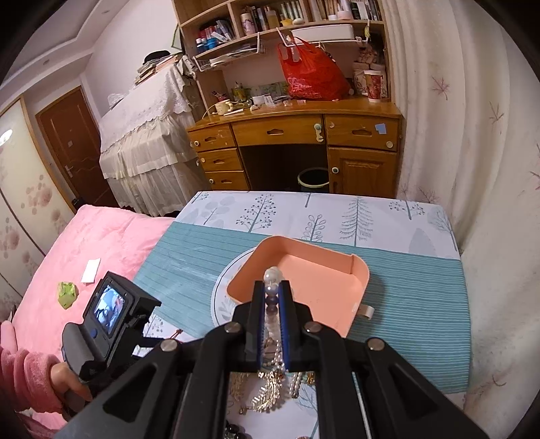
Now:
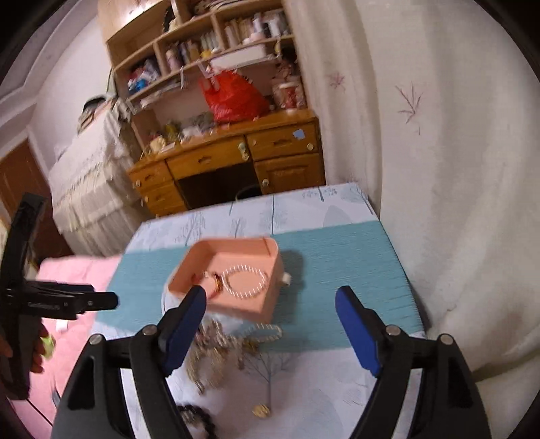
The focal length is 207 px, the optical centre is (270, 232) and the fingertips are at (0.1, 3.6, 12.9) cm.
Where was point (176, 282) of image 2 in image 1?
[238, 279]
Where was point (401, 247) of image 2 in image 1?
[477, 301]
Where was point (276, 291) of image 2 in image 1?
[352, 320]
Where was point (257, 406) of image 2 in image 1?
[299, 438]
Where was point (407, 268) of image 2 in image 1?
[474, 325]
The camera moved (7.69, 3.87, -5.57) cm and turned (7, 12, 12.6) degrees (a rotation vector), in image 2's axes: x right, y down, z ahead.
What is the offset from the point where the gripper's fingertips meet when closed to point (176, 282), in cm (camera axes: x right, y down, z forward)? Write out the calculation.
Match in image 1: (238, 279)
Lens distortion: too large to triangulate
Estimated depth ≈ 32.8 cm
Right of the camera ≈ -16.5 cm
Down from the camera ≈ 8.7 cm
Offset = (right, down, depth) − fingertips = (-16.5, 8.7, 32.8) − (0.1, 3.6, 12.9) = (-16.6, 5.1, 19.9) cm
Is that point where the fingertips would close? no
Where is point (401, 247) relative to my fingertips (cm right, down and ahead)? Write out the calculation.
Match in image 1: (477, 301)
Lens distortion: too large to triangulate
Estimated depth ≈ 28.8 cm
Right of the camera ≈ 21.3 cm
Down from the camera ≈ 2.4 cm
Offset = (right, down, depth) − fingertips = (21.3, 2.4, 28.8) − (0.1, 3.6, 12.9) = (21.2, -1.2, 15.9) cm
Is that point where the fingertips would close? no
